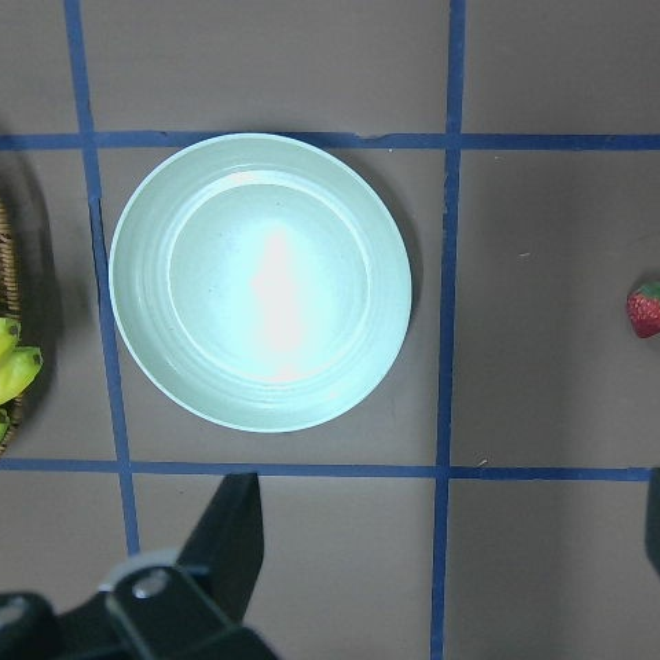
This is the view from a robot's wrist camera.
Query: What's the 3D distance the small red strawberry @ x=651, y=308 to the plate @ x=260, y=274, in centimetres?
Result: 25.9 centimetres
